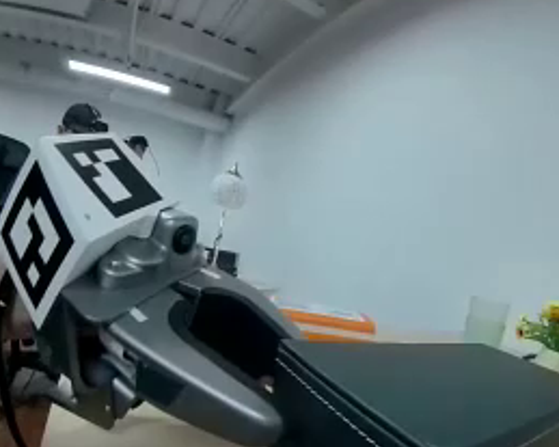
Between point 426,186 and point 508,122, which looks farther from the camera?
point 426,186

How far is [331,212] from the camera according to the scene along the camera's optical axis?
1.929 m

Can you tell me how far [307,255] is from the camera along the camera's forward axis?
2.075 m

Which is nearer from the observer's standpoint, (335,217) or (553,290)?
(553,290)

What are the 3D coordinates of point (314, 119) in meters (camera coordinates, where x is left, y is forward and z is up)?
(-0.203, 2.316, 0.699)

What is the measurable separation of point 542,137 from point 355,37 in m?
1.575

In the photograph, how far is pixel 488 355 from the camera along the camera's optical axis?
0.159 m

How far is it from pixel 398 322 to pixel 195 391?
133.5cm

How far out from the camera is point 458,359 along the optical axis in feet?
0.480

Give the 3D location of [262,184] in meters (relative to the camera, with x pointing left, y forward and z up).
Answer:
(0.140, 2.857, 0.311)

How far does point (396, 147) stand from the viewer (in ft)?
5.044

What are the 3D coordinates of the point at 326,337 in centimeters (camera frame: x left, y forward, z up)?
(-5.3, 39.1, -13.9)

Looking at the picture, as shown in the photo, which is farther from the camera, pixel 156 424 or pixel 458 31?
pixel 458 31

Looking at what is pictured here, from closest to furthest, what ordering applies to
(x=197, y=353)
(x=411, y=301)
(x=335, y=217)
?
(x=197, y=353) < (x=411, y=301) < (x=335, y=217)

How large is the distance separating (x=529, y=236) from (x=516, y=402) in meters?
1.012

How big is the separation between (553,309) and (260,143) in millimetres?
2859

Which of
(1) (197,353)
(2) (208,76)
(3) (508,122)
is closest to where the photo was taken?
(1) (197,353)

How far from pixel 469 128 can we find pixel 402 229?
1.697ft

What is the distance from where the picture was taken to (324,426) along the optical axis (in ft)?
0.372

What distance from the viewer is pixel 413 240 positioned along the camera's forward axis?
52.26 inches

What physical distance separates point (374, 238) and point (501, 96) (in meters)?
0.846

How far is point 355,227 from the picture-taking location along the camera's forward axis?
67.20 inches

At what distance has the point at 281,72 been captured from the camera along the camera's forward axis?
118.64 inches
